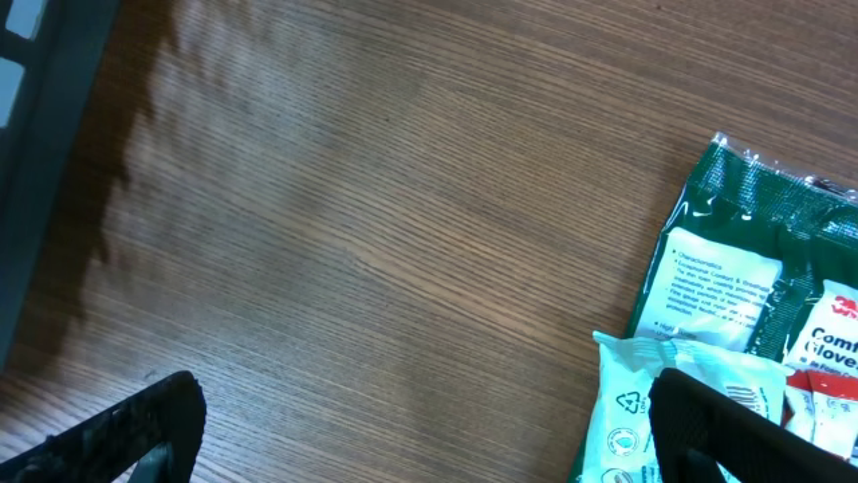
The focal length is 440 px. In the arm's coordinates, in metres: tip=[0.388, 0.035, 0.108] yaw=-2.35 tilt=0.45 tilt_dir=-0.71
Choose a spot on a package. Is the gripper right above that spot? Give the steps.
Package: at (746, 376)
Spot straight below the gripper: (436, 309)
Gap right in the image ≈ 0.136 m
Gap up in the image ≈ -0.024 m
Image right, in the arm's axes = (cos(yaw), sin(yaw)) = (cos(-2.35), sin(-2.35)) = (-0.703, -0.711)
Image up, in the arm's axes = (-sin(yaw), cos(yaw)) = (0.711, -0.703)
Move = gap right × image right + gap up × image up = 0.136 × (-0.703, -0.711) + (-0.024) × (0.711, -0.703) = (-0.113, -0.080) m
Target = tip + move = (0.388, 0.035) + (-0.113, -0.080) = (0.275, -0.045) m
Distance to move = √((-0.113)² + (-0.080)²) = 0.138 m
Lined up (within 0.02 m)? 0.138 ≥ 0.02, so no
